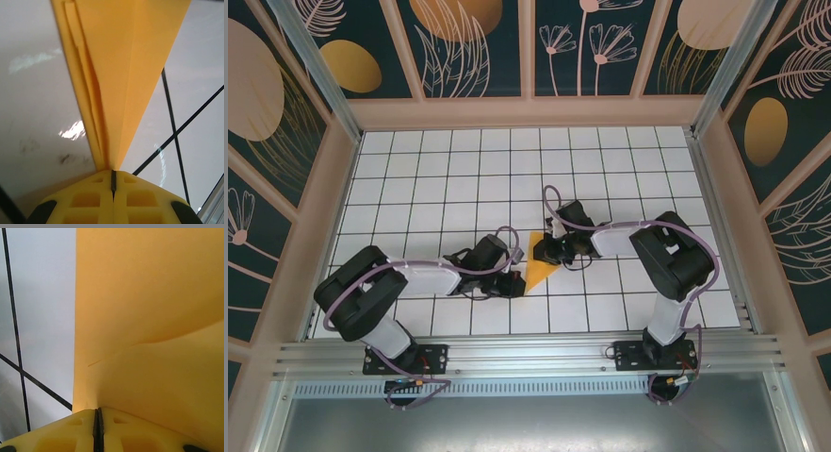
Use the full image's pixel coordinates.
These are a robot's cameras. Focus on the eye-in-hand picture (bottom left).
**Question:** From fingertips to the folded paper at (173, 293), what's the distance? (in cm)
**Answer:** 5.8

